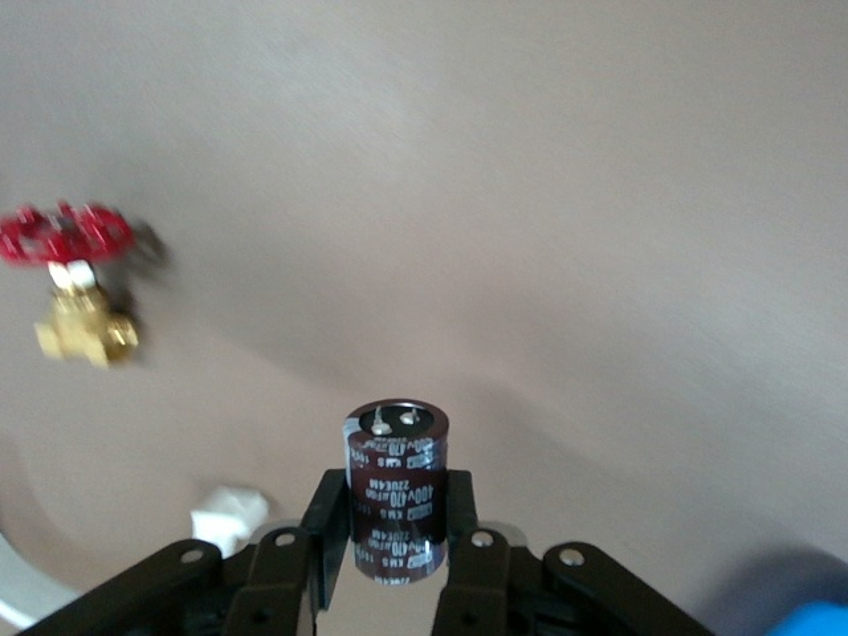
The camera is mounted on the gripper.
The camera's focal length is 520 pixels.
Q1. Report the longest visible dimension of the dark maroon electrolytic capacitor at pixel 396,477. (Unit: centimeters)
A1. 5.2

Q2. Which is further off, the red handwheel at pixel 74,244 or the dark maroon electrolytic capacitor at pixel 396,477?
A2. red handwheel

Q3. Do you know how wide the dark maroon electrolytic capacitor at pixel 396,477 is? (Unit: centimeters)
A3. 2.7

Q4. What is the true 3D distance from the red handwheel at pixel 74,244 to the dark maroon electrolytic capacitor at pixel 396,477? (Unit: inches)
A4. 7.0

